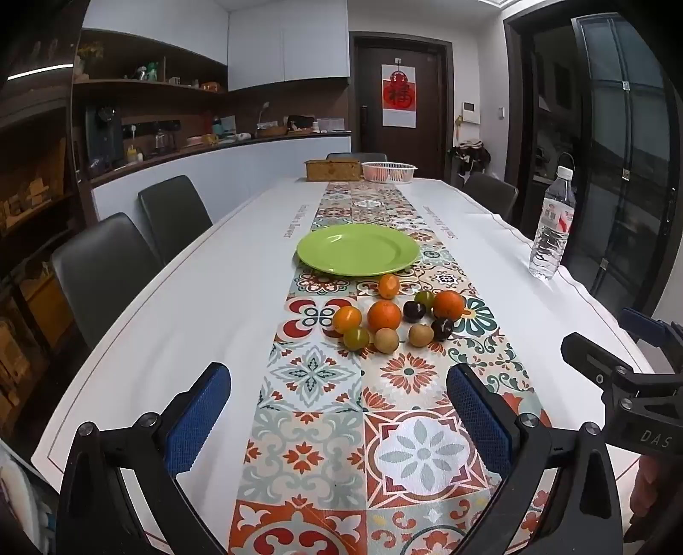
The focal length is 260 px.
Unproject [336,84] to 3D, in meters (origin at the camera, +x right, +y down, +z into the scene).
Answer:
(-0.017, -1.771, 1.753)

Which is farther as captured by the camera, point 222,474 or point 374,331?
point 374,331

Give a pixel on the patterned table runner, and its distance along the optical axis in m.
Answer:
(410, 372), 0.256 m

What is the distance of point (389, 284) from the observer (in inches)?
13.83

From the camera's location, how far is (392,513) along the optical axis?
13.7cm

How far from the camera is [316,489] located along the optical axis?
15.7cm

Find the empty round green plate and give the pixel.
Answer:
[359, 250]

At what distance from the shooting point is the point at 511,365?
247mm

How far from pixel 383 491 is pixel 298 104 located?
2548 millimetres

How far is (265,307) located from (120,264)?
2.210 feet

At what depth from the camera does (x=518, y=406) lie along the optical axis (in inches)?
7.90

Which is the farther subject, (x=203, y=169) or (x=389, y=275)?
(x=203, y=169)

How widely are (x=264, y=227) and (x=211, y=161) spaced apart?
1.176 meters

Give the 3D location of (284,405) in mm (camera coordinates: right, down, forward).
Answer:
(-50, 108, 225)

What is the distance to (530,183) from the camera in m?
1.569

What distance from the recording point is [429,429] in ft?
0.648

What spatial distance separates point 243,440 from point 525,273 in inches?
21.06

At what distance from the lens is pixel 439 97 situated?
6.335 feet

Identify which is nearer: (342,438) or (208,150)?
(342,438)
